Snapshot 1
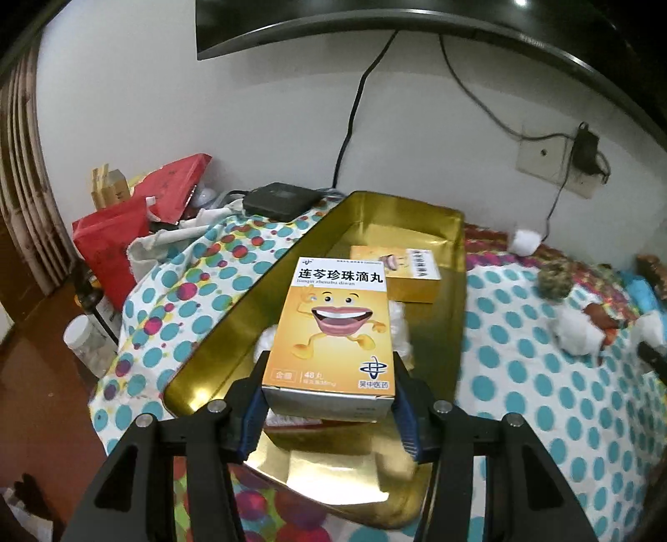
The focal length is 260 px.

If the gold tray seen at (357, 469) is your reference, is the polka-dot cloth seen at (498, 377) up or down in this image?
up

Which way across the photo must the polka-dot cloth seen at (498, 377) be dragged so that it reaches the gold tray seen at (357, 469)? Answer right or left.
left

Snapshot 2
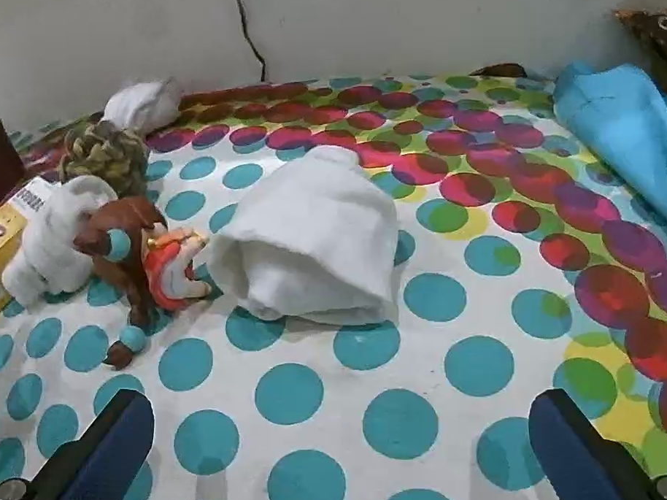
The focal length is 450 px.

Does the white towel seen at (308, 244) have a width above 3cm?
Yep

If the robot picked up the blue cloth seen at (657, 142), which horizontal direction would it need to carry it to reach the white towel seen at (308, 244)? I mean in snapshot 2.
left

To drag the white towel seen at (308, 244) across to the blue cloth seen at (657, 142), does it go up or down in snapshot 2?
up

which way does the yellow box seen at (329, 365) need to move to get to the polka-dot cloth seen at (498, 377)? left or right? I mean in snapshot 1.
right

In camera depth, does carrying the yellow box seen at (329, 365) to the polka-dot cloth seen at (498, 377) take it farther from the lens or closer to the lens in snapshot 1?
farther

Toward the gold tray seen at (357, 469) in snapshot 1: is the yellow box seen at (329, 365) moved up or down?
down

